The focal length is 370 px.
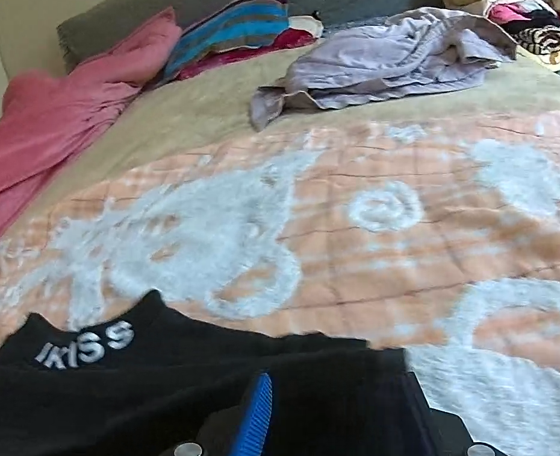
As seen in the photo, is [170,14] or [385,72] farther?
[170,14]

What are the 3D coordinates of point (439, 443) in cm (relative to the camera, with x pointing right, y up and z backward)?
(3.5, -4.7, -6.6)

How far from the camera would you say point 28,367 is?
0.221 metres

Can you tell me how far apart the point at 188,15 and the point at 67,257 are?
171.6 cm

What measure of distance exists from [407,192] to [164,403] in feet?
0.795

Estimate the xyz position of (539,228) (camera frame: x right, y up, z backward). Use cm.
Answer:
(18.0, 0.6, -21.4)

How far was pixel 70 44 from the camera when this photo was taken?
1.761m

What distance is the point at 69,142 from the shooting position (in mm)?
886

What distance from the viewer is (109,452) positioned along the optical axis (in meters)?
0.150

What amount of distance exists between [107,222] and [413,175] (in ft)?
1.123

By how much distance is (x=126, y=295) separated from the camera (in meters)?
0.283

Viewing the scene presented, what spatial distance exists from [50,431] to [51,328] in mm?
120

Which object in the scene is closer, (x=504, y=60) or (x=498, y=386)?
(x=498, y=386)

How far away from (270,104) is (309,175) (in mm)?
310

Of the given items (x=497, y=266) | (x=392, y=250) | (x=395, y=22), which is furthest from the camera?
(x=395, y=22)

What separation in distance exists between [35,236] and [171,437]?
420 millimetres

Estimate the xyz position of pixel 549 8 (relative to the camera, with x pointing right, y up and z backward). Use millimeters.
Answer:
(948, 904, -943)

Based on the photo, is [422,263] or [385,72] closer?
[422,263]

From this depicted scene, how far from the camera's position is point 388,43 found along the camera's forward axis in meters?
0.581

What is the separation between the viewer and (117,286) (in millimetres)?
296

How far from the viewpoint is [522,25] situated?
1.001m

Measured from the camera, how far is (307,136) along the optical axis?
0.458 metres

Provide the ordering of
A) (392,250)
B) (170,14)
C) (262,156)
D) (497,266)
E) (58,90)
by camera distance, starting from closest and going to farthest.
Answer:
1. (497,266)
2. (392,250)
3. (262,156)
4. (58,90)
5. (170,14)
